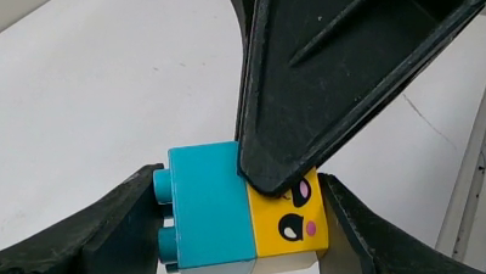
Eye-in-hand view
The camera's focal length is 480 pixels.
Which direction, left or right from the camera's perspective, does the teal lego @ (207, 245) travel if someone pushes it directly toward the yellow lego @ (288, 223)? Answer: Right.
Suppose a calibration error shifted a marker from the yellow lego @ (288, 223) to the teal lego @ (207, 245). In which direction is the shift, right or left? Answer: Left.
